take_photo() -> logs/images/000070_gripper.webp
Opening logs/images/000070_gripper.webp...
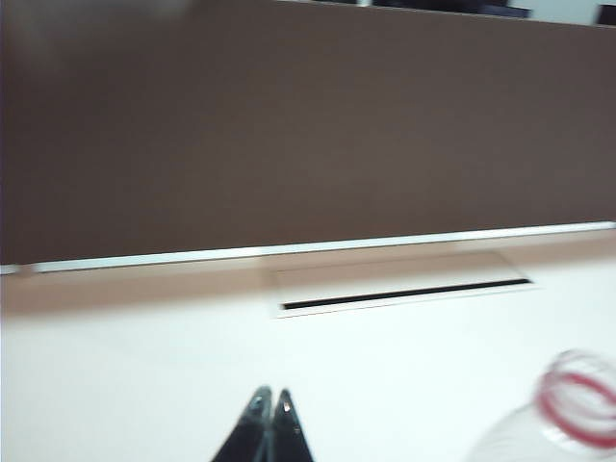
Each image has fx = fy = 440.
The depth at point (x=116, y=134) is 505 mm.
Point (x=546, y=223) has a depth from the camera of 763 mm.
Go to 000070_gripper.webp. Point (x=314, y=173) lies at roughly 594 mm from the camera.
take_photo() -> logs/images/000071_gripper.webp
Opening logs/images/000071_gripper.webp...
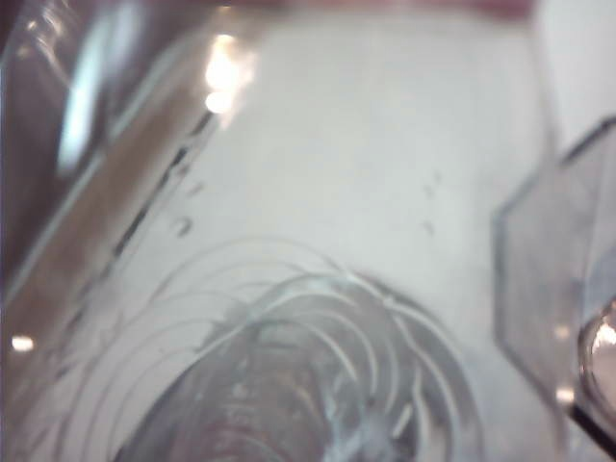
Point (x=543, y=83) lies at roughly 220 mm from the camera.
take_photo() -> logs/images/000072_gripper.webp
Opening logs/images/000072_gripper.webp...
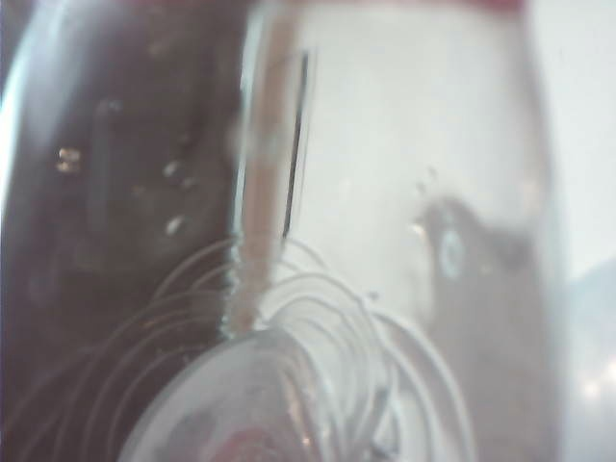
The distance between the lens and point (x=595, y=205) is 155 mm.
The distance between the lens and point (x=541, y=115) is 175 mm.
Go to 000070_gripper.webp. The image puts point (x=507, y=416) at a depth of 413 mm.
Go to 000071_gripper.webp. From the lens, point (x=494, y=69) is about 238 mm away.
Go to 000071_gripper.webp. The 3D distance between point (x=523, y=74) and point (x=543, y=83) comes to 12 mm.
